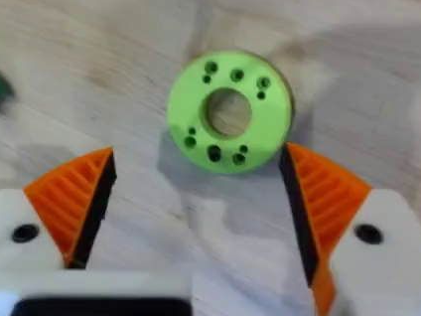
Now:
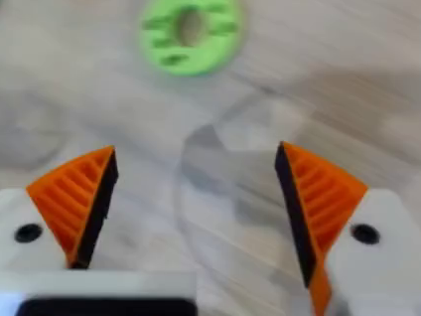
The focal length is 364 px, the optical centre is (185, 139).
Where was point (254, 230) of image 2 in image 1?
out of view
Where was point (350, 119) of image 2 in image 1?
out of view
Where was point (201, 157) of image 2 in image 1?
[276, 276]
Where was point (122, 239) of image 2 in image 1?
out of view
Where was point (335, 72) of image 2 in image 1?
out of view
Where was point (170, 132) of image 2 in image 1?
[235, 245]
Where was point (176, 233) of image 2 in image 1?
out of view
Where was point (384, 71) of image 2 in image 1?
out of view
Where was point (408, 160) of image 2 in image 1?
out of view
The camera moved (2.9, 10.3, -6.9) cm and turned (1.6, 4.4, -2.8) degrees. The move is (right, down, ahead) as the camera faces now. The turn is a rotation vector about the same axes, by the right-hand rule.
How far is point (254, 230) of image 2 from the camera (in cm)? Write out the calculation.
Same point in image 1: out of view, so can't triangulate
Depth: about 35.6 cm
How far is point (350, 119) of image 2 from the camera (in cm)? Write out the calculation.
Same point in image 1: out of view, so can't triangulate
Depth: about 32.3 cm
